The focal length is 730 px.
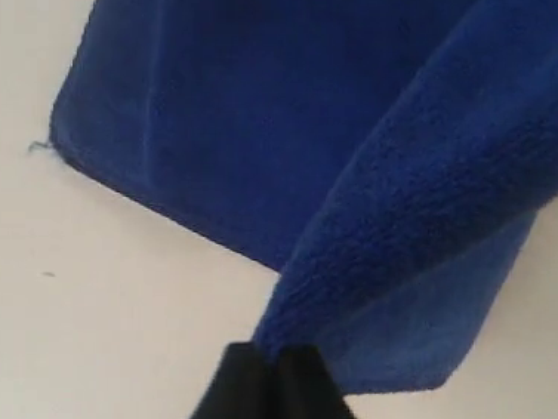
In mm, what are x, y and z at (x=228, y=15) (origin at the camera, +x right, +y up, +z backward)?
(-19, 72, -269)

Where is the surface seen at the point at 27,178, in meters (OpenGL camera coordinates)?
(-0.115, 0.014, -0.330)

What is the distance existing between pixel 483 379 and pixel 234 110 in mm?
131

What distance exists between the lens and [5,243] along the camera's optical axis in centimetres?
33.3

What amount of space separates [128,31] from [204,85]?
42 mm

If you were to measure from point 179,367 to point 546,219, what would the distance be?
0.151 metres

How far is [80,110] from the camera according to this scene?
0.311 meters

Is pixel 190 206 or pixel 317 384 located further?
pixel 190 206

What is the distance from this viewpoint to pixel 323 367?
0.106 meters

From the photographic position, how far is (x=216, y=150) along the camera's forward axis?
0.282 metres

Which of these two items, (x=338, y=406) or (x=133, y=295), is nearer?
(x=338, y=406)

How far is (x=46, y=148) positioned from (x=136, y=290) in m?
0.079

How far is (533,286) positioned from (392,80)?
0.084 m

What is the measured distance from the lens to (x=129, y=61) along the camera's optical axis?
0.966 feet

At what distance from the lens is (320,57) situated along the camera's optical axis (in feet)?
0.862

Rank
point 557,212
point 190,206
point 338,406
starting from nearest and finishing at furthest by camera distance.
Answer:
1. point 338,406
2. point 557,212
3. point 190,206

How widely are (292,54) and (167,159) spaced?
6.6 cm

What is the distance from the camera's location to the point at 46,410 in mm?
319

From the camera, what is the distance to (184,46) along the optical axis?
0.914ft

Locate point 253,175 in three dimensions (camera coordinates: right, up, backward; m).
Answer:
(-0.010, 0.013, -0.278)

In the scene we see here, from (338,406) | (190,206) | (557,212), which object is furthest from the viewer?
(190,206)

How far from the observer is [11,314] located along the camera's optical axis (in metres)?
0.330

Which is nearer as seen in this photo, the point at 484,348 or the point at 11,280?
the point at 484,348
